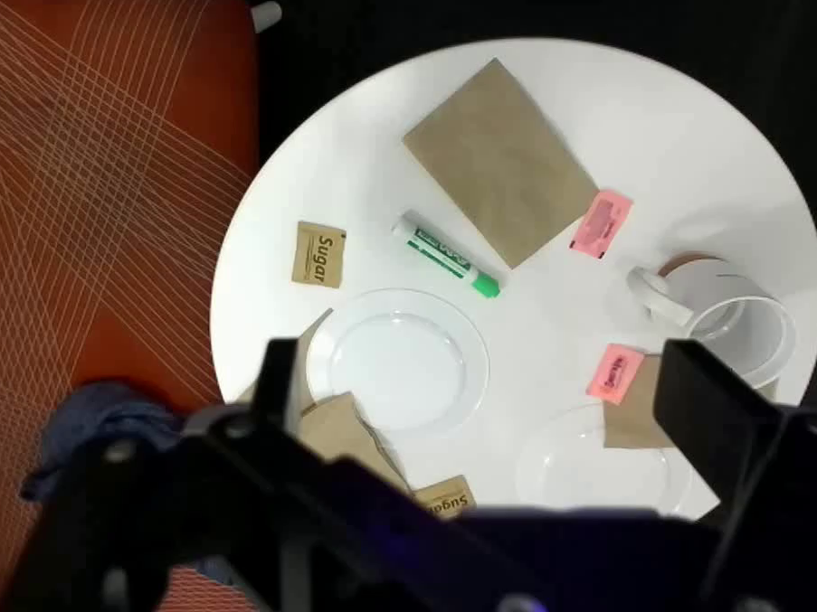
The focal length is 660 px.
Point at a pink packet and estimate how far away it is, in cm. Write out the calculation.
Location: (610, 208)
Opposite edges: (583, 252), (618, 194)
Size in the image = √((618 − 583)² + (252 − 194)²) = 68 px
Real size ≈ 6.1 cm
Distance = focal length × real size ÷ size in the image = 660 × 6.1 ÷ 68 = 59.2 cm
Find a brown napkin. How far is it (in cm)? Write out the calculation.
Location: (489, 149)
Opposite edges: (448, 98), (561, 230)
Size in the image = √((561 − 448)² + (230 − 98)²) = 174 px
Real size ≈ 16.2 cm
Distance = focal length × real size ÷ size in the image = 660 × 16.2 ÷ 174 = 61.4 cm
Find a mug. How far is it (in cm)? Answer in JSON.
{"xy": [710, 306], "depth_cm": 53.3}
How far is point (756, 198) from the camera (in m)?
0.599
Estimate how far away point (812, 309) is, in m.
0.637
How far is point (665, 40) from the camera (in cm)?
120.7
